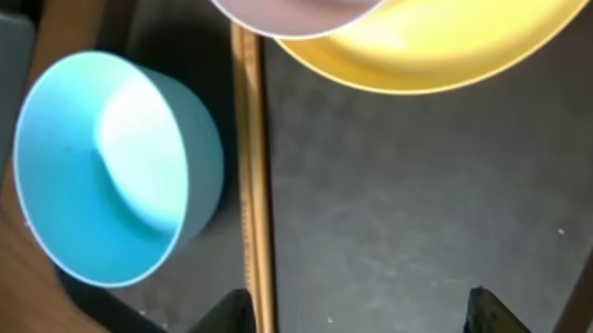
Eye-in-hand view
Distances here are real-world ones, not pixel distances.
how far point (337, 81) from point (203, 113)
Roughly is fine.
74 millimetres
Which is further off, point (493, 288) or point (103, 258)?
Point (103, 258)
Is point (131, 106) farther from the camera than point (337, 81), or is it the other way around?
Point (131, 106)
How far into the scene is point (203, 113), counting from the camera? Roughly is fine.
305 millimetres
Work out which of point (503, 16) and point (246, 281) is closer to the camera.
Point (503, 16)
